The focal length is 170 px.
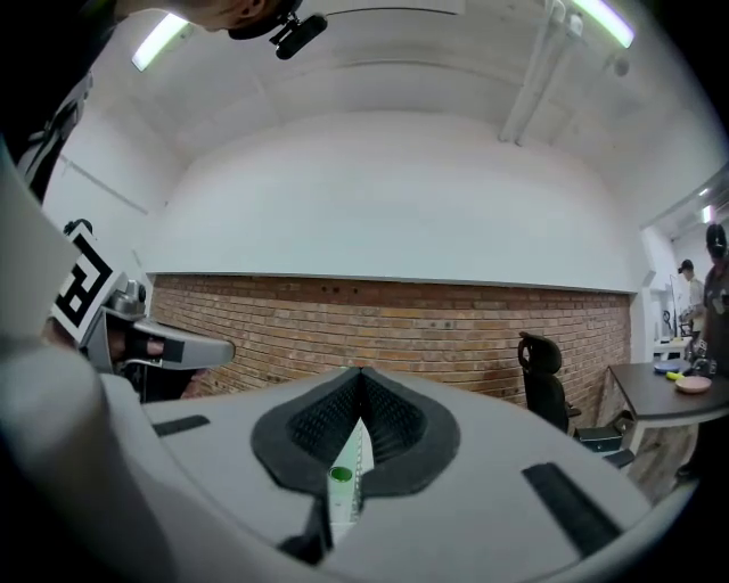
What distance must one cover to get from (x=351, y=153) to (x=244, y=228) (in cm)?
92.9

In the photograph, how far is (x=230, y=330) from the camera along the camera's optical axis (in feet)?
3.313

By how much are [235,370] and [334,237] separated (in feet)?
3.635

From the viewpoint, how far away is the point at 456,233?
859 mm

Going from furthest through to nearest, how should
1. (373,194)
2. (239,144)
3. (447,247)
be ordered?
(239,144) → (373,194) → (447,247)

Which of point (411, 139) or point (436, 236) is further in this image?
point (411, 139)

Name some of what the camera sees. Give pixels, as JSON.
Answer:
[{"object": "holder", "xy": [350, 461]}]

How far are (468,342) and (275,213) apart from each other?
142.2 centimetres

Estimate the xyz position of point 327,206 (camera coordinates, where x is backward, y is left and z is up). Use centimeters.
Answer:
(-97.6, 22.0, 48.1)

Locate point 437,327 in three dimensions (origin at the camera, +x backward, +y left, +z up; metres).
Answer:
(-0.889, -0.408, -0.228)

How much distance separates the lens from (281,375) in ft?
2.990

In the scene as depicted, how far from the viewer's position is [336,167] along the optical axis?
1045 millimetres

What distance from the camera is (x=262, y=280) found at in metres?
1.066

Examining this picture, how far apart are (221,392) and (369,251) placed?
1.426 meters

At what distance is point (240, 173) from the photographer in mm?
1163

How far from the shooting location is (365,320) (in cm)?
94.1

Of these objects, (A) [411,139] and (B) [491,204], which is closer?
(B) [491,204]

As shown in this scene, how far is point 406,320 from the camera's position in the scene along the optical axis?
0.917 metres
